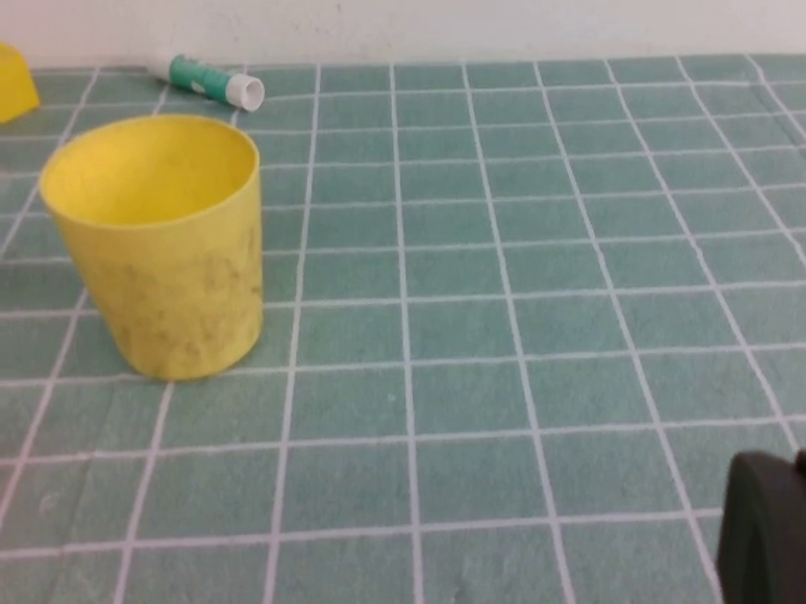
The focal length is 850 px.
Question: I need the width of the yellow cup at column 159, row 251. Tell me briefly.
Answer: The span of the yellow cup at column 159, row 251 from edge to edge is 7cm.

